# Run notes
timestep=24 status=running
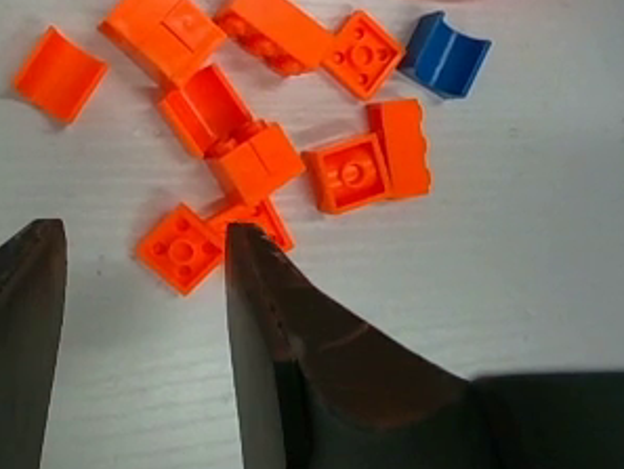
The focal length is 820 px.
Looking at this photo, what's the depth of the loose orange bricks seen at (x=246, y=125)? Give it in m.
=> It's roughly 0.185 m from the lens.
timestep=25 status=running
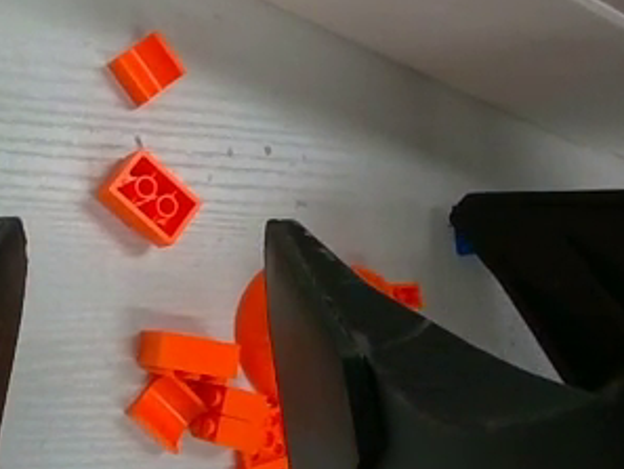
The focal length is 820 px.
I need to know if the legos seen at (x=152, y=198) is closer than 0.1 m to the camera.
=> No.
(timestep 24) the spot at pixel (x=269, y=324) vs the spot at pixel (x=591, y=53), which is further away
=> The spot at pixel (x=591, y=53), by depth.
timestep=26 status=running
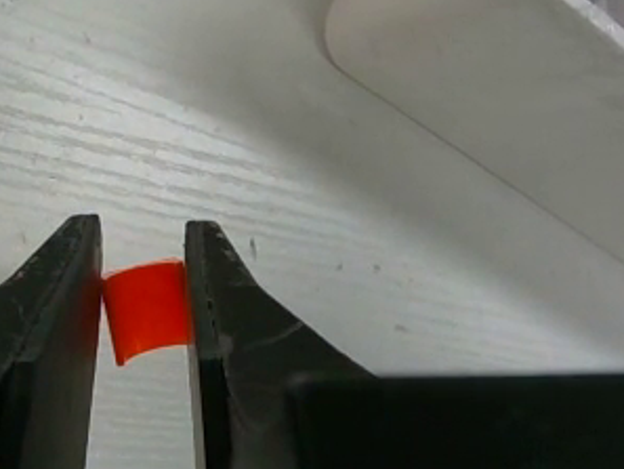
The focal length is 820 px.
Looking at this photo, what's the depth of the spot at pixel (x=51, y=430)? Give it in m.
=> Roughly 0.083 m.
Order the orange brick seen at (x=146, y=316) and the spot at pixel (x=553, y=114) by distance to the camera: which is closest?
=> The orange brick seen at (x=146, y=316) sits closer.
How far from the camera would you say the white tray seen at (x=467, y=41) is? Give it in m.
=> Roughly 0.198 m.
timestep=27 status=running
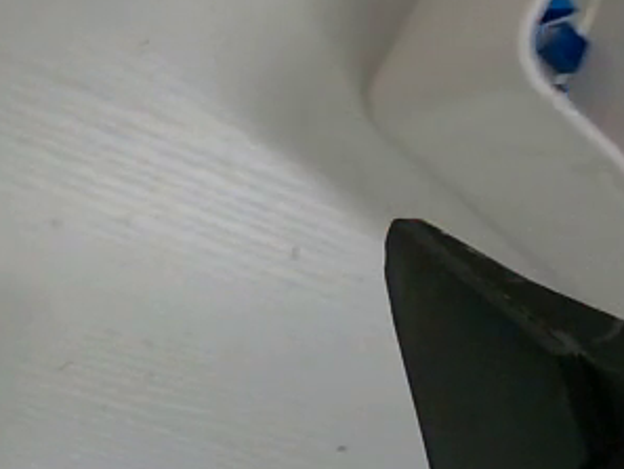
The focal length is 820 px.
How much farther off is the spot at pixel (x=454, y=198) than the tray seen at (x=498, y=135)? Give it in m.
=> Around 0.066 m, I think.
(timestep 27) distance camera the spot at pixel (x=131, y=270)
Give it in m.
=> Around 0.269 m.
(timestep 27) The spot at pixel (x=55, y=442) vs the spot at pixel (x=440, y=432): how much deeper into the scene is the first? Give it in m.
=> It's 0.122 m farther away.
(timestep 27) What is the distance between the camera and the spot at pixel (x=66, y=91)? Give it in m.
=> Roughly 0.257 m.
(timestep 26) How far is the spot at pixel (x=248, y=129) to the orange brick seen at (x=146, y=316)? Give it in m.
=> Straight line: 0.093 m.
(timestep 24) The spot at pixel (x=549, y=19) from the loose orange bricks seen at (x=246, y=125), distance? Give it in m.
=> 0.090 m or so.
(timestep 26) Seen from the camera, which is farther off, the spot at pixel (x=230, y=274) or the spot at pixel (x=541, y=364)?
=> The spot at pixel (x=541, y=364), it's more distant.
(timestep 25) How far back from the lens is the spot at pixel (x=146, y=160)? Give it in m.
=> Close to 0.225 m.
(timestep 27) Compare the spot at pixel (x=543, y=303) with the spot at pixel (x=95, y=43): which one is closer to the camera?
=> Pretty sure it's the spot at pixel (x=543, y=303).
